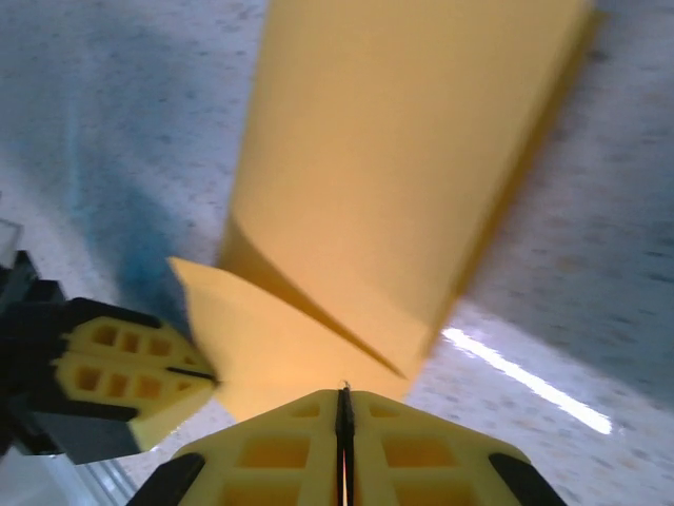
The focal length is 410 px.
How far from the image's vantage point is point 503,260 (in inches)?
4.17

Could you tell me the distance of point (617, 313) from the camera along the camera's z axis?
0.093 metres

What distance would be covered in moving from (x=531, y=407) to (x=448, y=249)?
0.048 metres

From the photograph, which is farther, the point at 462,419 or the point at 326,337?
the point at 326,337

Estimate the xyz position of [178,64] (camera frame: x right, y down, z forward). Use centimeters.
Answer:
(-6.5, -7.8, 16.6)

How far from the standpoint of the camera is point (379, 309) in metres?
0.132

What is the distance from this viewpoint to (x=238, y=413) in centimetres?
19.5

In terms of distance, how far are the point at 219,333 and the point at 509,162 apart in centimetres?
13.6

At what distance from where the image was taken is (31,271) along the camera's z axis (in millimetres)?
193

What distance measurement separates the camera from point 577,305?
3.85 inches

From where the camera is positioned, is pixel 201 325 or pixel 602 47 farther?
pixel 201 325

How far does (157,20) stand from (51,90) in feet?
0.387

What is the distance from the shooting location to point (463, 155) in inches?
4.18

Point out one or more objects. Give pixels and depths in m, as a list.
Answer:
- sheet [400, 158]: 0.117 m

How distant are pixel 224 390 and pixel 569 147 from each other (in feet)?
0.566

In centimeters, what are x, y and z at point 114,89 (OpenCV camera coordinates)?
(-10.9, -8.1, 19.8)

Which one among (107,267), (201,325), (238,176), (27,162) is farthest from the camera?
(27,162)

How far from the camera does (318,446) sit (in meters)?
0.065
